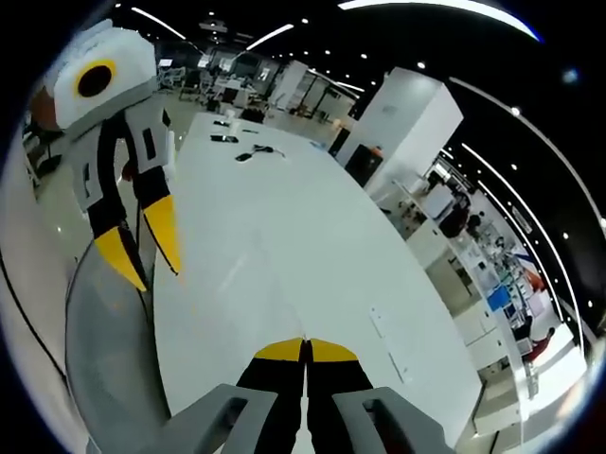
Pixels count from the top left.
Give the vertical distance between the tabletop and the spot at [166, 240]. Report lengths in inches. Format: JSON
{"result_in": 12.2}
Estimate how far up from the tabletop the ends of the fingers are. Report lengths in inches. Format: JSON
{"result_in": 11.8}
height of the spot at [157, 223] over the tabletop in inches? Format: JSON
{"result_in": 12.5}
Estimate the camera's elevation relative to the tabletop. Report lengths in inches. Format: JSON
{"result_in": 16.1}
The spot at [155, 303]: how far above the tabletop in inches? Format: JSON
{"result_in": 0.0}
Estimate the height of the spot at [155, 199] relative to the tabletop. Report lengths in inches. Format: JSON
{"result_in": 12.8}
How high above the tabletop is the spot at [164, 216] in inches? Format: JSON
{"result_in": 12.6}
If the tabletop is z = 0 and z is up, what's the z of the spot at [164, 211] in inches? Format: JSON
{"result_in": 12.6}
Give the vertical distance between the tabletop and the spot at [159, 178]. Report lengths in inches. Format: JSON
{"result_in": 13.2}
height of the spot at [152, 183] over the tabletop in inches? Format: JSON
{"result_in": 13.1}
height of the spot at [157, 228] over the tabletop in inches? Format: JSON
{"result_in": 12.4}
